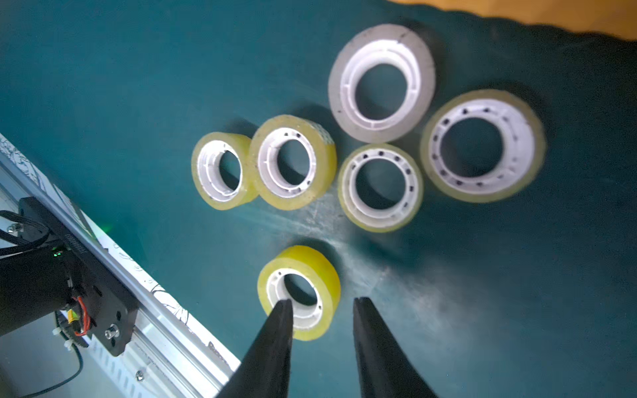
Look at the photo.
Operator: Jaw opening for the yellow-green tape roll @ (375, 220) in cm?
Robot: 4.0
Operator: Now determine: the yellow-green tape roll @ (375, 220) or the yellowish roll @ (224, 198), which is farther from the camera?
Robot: yellowish roll
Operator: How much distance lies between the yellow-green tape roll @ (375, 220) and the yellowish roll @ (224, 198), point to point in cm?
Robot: 9.4
